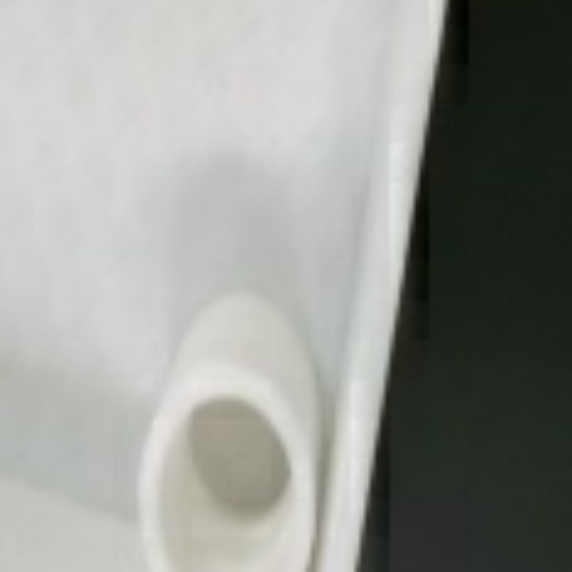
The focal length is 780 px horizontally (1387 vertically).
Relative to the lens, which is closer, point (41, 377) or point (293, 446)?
point (293, 446)

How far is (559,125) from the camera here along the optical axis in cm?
16.4

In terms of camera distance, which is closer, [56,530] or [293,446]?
[293,446]

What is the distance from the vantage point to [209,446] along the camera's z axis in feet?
0.568

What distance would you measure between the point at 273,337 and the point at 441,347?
38 millimetres

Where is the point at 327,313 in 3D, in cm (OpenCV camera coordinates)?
(0.9, 0.3, 17.2)

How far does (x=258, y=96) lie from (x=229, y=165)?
10 millimetres

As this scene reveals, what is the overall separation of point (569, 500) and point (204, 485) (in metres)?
0.085

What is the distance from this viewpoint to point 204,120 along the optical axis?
16.7 cm

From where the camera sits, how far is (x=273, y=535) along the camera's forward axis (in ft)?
0.556

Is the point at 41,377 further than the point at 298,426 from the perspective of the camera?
Yes

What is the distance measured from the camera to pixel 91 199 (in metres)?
0.172

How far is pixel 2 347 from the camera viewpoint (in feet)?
0.582

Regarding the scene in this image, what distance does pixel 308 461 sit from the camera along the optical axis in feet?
0.508

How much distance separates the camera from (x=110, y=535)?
0.178 m

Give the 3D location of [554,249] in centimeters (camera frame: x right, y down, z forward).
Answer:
(6.0, -0.5, 16.8)

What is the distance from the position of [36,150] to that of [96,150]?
12mm

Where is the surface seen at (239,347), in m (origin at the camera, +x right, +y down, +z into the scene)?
(-0.009, 0.007, 0.159)

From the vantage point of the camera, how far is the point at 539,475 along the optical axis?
0.177 metres

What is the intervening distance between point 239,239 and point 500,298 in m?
0.058

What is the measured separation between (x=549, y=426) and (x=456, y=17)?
0.058 meters
